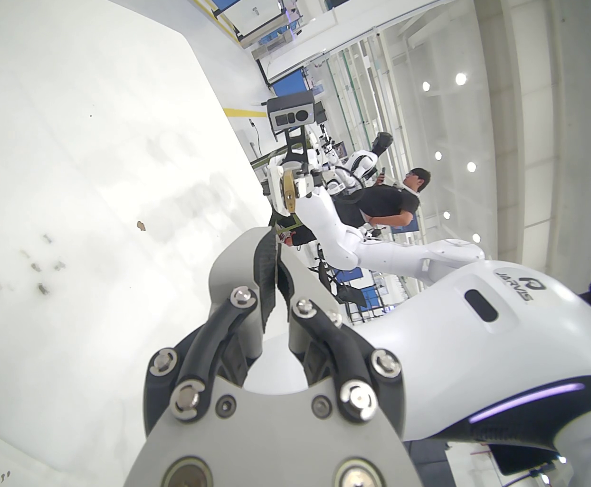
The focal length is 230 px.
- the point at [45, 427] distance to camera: 132mm
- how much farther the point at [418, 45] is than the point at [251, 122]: 889mm
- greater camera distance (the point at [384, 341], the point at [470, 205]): the point at [470, 205]
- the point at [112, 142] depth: 277mm
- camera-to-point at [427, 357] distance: 355mm
